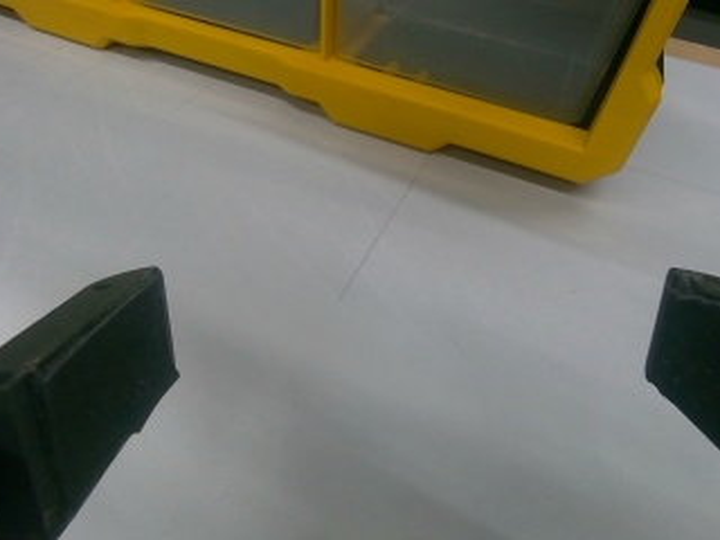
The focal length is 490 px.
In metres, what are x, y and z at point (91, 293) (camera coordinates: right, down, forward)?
(-0.042, 0.004, 0.076)

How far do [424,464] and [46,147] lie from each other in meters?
0.198

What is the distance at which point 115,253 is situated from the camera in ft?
0.564

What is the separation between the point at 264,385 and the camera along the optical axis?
0.143 m

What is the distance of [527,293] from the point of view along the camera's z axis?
0.569 feet

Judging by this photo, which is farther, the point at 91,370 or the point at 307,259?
the point at 307,259

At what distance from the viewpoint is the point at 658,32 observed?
6.16 inches

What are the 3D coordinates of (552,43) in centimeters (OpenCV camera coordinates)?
(7.3, -8.5, 18.2)

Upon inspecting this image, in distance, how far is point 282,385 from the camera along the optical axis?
14.3 centimetres

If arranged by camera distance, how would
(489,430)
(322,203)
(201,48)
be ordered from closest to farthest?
(489,430)
(322,203)
(201,48)

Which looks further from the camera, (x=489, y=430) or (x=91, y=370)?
(x=489, y=430)

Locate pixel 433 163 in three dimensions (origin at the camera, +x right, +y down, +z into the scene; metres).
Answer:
(0.033, -0.048, 0.220)

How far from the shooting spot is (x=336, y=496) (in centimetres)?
12.4

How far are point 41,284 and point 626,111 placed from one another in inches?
8.30

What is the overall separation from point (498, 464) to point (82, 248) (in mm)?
154

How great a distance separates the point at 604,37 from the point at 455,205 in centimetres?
8.0

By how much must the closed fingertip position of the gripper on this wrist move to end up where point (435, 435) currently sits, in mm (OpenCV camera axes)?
(11, 38, 24)

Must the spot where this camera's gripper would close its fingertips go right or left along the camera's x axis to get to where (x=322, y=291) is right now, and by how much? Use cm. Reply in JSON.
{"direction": "left", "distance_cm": 2.3}

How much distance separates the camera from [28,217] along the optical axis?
0.180 metres

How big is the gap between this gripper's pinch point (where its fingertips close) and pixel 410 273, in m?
0.064

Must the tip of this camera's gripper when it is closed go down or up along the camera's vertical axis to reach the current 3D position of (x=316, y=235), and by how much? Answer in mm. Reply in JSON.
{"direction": "up", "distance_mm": 22}

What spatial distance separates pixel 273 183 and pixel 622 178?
15.7cm

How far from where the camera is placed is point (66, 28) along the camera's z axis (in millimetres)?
261

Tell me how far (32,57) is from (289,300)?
21.0cm

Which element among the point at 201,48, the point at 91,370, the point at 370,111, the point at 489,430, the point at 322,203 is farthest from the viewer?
the point at 201,48

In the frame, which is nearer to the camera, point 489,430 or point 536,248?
point 489,430

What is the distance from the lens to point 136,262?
170mm
